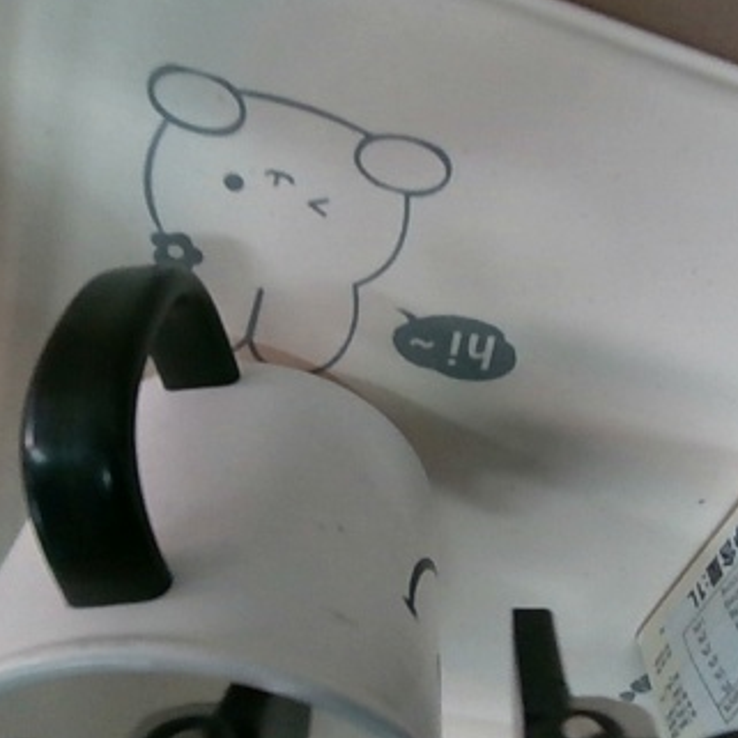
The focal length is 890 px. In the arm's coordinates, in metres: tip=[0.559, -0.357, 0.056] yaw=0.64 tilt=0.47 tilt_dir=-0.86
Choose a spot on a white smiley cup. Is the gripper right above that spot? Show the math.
White smiley cup: at (226, 534)
Where the gripper would land: (412, 511)
Gap right in the image ≈ -0.026 m
Gap up in the image ≈ 0.043 m (measured parallel to the ground, though from here the point appears below the landing spot)
Image right, in the arm's axes = (cos(yaw), sin(yaw)) = (cos(0.64), sin(0.64)) = (0.802, 0.597)
Image up, in the arm's axes = (-sin(yaw), cos(yaw)) = (-0.597, 0.802)
Move = gap right × image right + gap up × image up = -0.026 × (0.802, 0.597) + 0.043 × (-0.597, 0.802) = (-0.047, 0.019) m
New position = tip + move = (0.559, -0.357) + (-0.047, 0.019) = (0.512, -0.338) m
Distance to move = √((-0.047)² + 0.019²) = 0.051 m
Lined up (within 0.02 m)? 0.051 ≥ 0.02, so no
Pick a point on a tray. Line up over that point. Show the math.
Tray: at (626, 270)
Where the gripper would land: (412, 511)
Gap right in the image ≈ 0.048 m
Gap up in the image ≈ 0.046 m
Image right, in the arm's axes = (cos(yaw), sin(yaw)) = (cos(0.64), sin(0.64)) = (0.802, 0.597)
Image up, in the arm's axes = (-sin(yaw), cos(yaw)) = (-0.597, 0.802)
Move = gap right × image right + gap up × image up = 0.048 × (0.802, 0.597) + 0.046 × (-0.597, 0.802) = (0.011, 0.066) m
New position = tip + move = (0.559, -0.357) + (0.011, 0.066) = (0.570, -0.291) m
Distance to move = √(0.011² + 0.066²) = 0.067 m
Lined up before moving (within 0.02 m)? 0.067 ≥ 0.02, so no
